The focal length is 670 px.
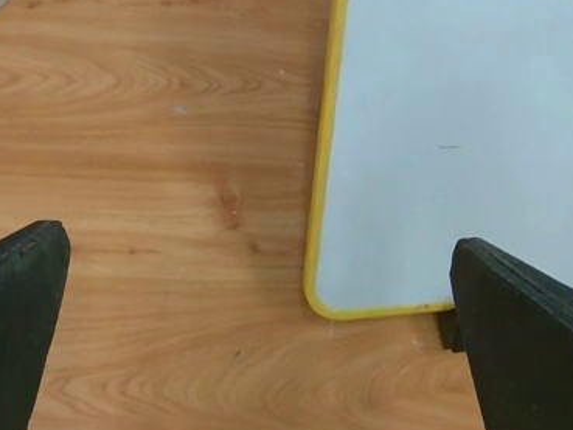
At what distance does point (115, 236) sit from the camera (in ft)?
1.364

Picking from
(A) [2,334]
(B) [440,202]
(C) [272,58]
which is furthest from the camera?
(C) [272,58]

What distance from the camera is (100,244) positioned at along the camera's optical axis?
411 millimetres

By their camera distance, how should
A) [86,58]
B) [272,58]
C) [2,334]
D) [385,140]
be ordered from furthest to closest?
1. [272,58]
2. [86,58]
3. [385,140]
4. [2,334]

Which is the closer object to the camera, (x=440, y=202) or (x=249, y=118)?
(x=440, y=202)

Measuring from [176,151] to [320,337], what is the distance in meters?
0.153

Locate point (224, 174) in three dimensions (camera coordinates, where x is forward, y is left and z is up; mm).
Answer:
(446, 42, 27)

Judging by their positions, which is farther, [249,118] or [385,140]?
[249,118]

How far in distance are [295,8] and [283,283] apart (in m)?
0.223

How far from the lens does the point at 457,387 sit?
1.380 feet

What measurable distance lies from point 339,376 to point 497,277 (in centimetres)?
29.8

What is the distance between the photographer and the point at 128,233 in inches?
16.45

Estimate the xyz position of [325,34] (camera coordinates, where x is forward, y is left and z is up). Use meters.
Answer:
(0.510, -0.029, 0.139)

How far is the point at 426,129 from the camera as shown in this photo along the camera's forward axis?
1.118 ft

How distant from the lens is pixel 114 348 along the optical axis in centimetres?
38.9

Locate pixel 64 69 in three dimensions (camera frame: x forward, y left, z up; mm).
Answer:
(454, 155, 102)

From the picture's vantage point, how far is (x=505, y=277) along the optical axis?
0.396 ft

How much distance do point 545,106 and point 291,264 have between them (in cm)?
17.8

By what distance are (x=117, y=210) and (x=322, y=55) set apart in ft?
0.642

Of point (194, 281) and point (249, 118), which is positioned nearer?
point (194, 281)

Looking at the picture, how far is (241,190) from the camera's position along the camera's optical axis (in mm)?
445

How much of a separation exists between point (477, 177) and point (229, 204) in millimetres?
160

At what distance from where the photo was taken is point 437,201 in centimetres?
36.6
